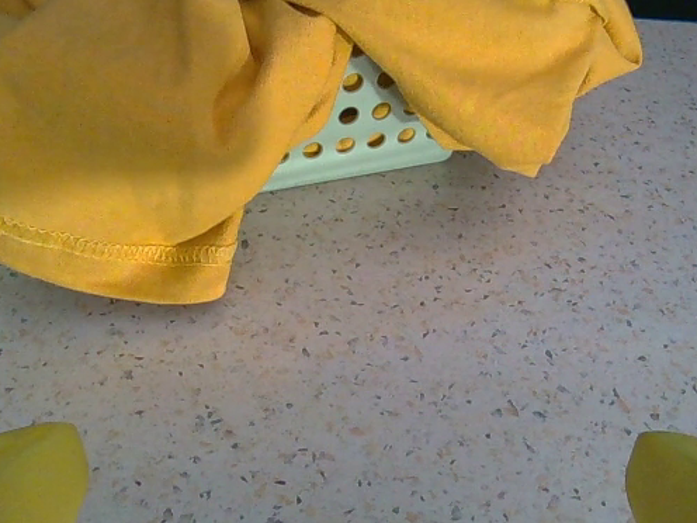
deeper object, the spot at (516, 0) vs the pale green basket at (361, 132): the pale green basket at (361, 132)
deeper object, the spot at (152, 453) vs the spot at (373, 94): the spot at (373, 94)
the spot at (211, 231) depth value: 18.7 centimeters
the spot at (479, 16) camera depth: 17.5 centimeters
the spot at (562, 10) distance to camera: 18.9 centimeters
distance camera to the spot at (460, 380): 19.1 centimeters
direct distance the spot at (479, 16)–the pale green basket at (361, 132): 7.3 centimeters
